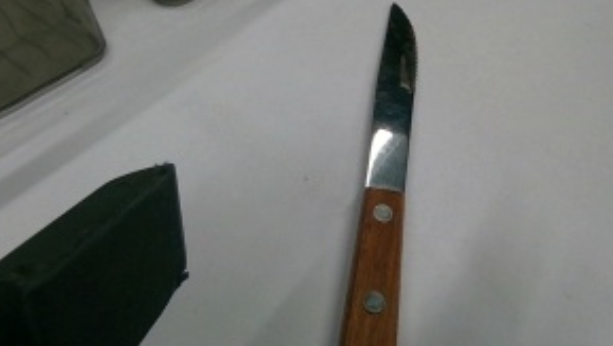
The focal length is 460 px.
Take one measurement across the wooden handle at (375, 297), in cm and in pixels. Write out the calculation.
Actual size ~ 1.2 cm
Opposite edges: (348, 296), (396, 299)
Apparent size = sqrt((396 - 348)**2 + (299 - 296)**2) = 48 px
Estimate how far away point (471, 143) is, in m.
0.173
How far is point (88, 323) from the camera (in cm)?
6.1
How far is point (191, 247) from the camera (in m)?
0.135
